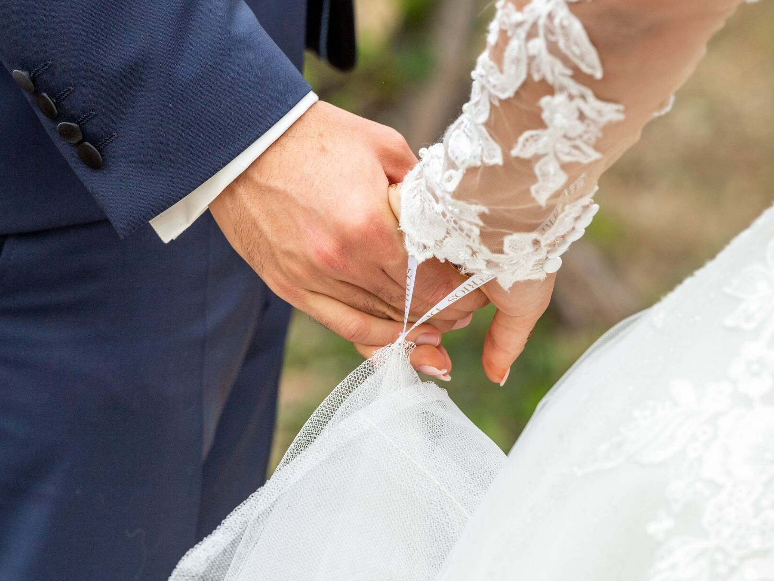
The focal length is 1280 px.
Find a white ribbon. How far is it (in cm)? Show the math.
Pixel: (442, 302)
Endpoints: (402, 311), (494, 276)
Size in pixels = √((494 - 402)² + (311 - 276)²) = 98 px
True size ≈ 5.1 cm
Depth = focal length · true size / size in pixels = 1280 · 5.1 / 98 = 66.6 cm
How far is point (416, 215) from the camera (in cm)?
64.4
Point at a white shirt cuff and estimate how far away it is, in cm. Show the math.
Pixel: (222, 178)
Endpoints: (158, 235), (316, 94)
Size in pixels = √((316 - 158)² + (235 - 94)²) = 212 px
True size ≈ 11.3 cm
Depth = focal length · true size / size in pixels = 1280 · 11.3 / 212 = 68.2 cm
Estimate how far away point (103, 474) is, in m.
0.748
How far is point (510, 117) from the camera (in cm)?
57.1
